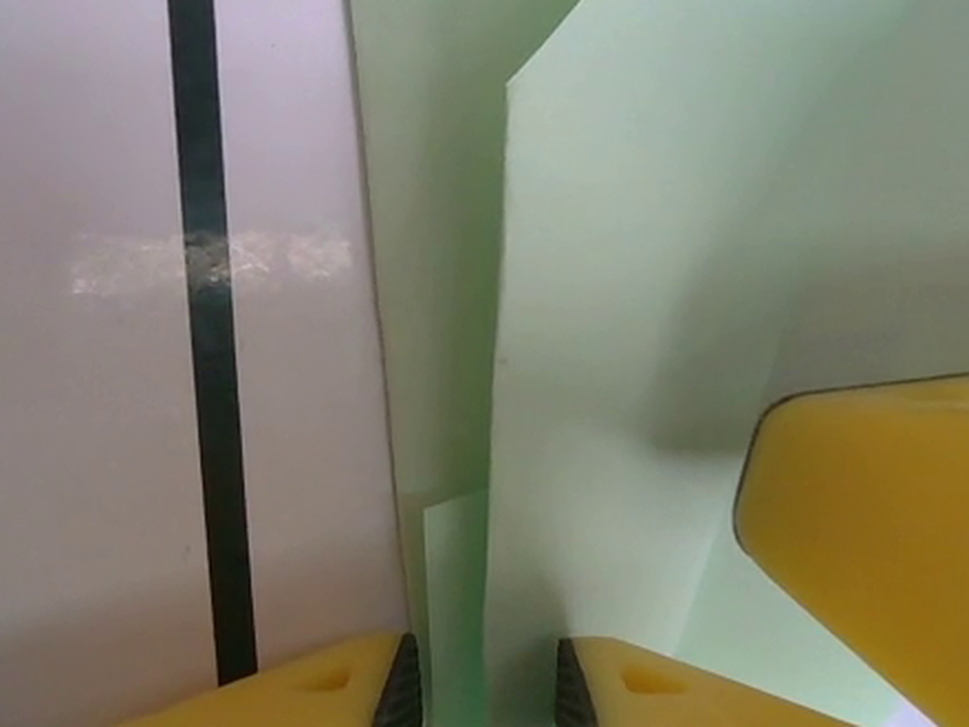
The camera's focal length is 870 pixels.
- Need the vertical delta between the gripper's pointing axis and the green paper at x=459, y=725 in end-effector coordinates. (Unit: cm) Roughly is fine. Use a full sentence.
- The up/down offset of the green paper at x=459, y=725 from the tool axis, in the gripper's frame, is 1cm down.
